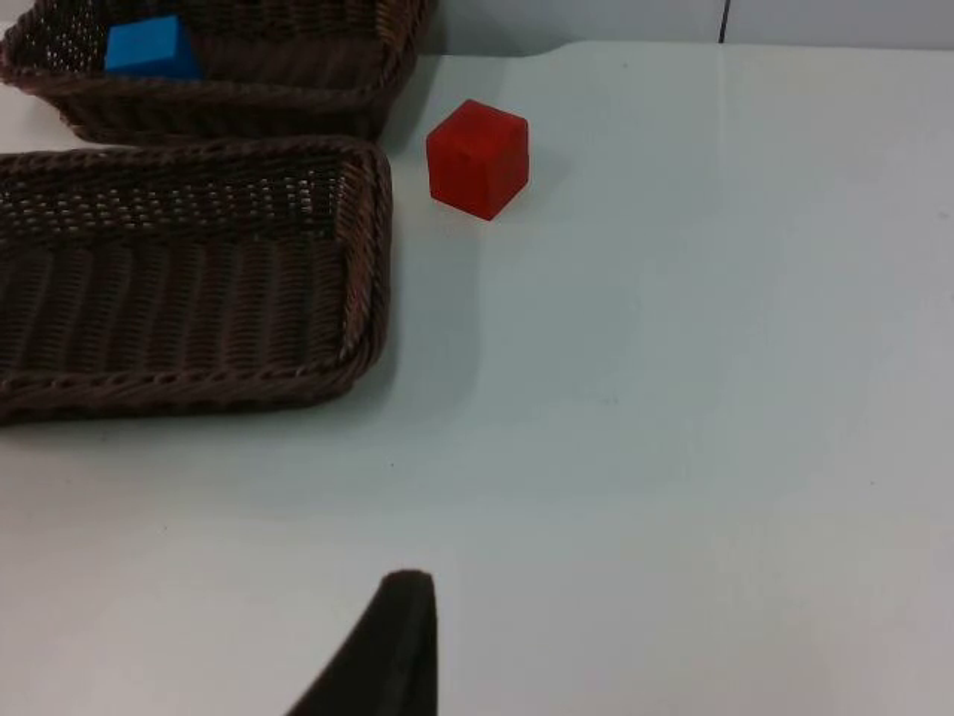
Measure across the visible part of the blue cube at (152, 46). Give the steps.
Real span ≈ 5.6 cm
Edges: (108, 46), (191, 46)
Span in the image = 191 − 108 = 83 px
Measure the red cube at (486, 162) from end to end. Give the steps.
Real span ≈ 7.5 cm
Edges: (426, 141), (529, 177)
Span in the image = √((529 − 426)² + (177 − 141)²) = 109 px
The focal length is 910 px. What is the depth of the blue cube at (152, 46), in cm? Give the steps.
Distance from the camera = focal length × real span / span in the image = 910 × 5.6 / 83 = 61.4 cm
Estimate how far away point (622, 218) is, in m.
0.590
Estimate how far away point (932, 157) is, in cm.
61.4
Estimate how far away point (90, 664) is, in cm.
41.0
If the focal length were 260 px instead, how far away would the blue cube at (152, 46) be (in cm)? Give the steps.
Distance from the camera = focal length × real span / span in the image = 260 × 5.6 / 83 = 17.5 cm
